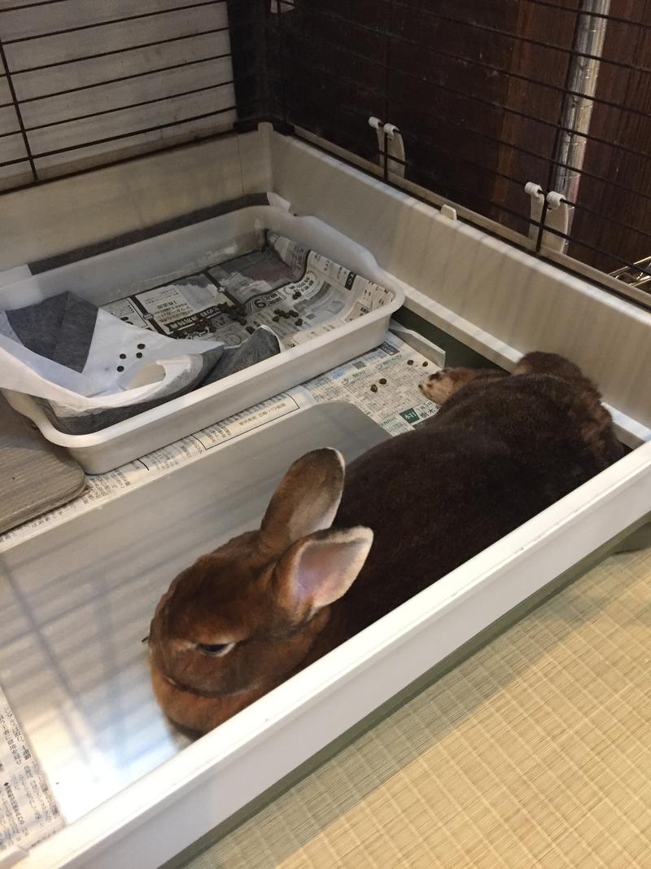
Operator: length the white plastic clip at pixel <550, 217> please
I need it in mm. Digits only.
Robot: 60
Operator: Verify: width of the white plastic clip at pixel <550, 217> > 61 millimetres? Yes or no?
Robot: no
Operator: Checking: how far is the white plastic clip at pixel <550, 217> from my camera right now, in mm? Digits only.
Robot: 1004
